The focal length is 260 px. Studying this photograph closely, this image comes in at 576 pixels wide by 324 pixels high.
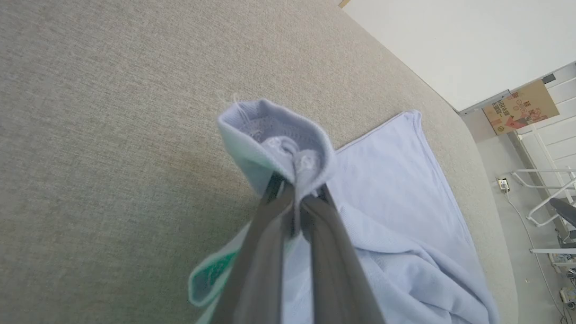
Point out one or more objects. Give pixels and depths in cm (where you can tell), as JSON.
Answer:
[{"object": "cloth", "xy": [276, 139]}, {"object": "cardboard box", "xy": [519, 107], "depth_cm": 232.8}, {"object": "white rack", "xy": [573, 186]}]

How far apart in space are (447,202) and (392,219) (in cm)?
15.2

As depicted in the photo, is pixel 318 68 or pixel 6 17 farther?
pixel 318 68

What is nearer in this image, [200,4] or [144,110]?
[144,110]

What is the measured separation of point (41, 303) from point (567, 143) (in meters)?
4.04

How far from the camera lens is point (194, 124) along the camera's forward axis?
176 millimetres

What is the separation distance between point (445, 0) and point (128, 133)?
1281 mm

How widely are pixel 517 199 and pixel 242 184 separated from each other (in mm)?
2889

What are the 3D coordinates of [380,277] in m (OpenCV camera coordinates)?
(0.077, 0.095, 0.218)

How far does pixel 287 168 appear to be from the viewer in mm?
89

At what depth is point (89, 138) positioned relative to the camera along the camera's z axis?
0.460ft

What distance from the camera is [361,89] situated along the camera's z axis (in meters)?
0.33

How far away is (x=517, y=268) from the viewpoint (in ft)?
5.53

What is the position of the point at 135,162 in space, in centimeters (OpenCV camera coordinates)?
(-8.9, 0.0, 15.1)

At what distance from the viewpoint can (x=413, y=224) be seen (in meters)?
0.30

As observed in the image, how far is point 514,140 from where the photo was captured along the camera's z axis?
2.87 meters

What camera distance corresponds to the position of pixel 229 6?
0.739ft

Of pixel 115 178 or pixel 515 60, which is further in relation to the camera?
pixel 515 60
